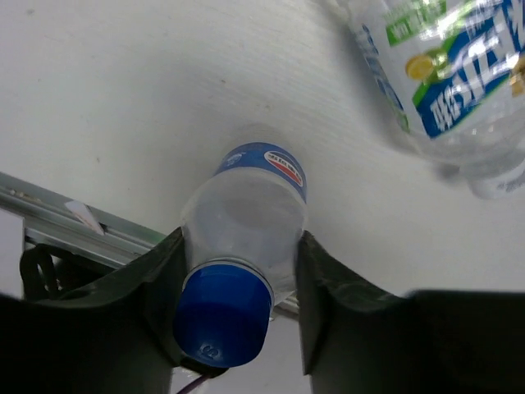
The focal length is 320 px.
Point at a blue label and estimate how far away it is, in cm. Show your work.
Pixel: (481, 61)
Edges: (448, 52), (501, 83)
Span in the image = sqrt((501 - 448)**2 + (83 - 52)**2) = 61 px
Real span ~ 2.7 cm
Depth = focal length * real span / span in the image = 320 * 2.7 / 61 = 14.2 cm
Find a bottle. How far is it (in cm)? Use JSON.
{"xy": [244, 217], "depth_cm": 12.8}
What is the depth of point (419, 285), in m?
0.270
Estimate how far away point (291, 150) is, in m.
0.231
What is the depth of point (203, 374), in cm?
35.3
